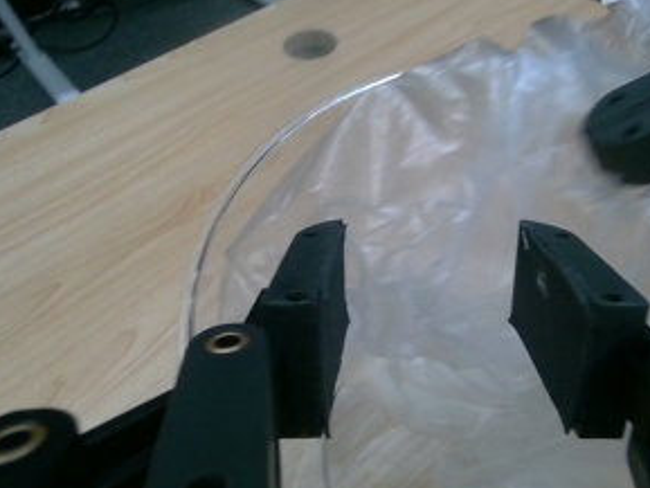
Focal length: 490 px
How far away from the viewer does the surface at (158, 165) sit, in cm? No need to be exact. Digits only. 37
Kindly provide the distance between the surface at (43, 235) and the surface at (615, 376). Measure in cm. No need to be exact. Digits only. 36
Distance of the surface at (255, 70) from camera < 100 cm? Yes
